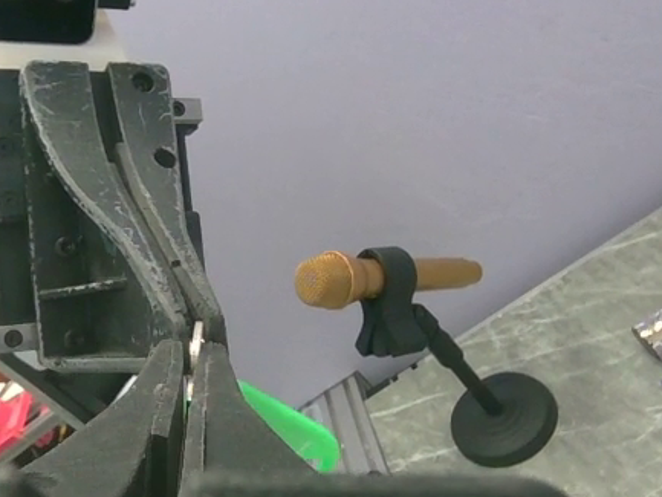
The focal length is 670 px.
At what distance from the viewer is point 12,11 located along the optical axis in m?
0.22

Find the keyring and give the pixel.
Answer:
(194,343)

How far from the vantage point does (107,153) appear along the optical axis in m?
0.20

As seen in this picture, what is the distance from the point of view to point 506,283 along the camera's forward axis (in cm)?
87.9

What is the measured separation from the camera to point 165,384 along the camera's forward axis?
109mm

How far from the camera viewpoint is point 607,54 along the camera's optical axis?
0.77m

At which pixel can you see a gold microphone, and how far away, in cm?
(338, 280), 55.0 cm

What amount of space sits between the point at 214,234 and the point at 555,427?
0.41 m

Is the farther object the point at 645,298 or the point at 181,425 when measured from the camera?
the point at 645,298

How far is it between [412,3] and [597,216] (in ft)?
1.16

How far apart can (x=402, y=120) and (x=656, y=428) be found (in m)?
0.39

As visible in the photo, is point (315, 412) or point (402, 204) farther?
point (315, 412)

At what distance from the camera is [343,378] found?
35.72 inches

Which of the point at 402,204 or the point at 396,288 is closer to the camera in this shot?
the point at 396,288

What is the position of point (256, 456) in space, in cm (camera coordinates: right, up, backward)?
(-1.0, -2.6, -8.2)

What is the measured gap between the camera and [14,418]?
1.35 metres

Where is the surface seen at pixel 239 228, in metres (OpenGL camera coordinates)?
(-0.109, 0.023, -0.773)

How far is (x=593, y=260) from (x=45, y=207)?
737 millimetres

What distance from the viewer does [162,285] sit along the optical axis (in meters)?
0.16
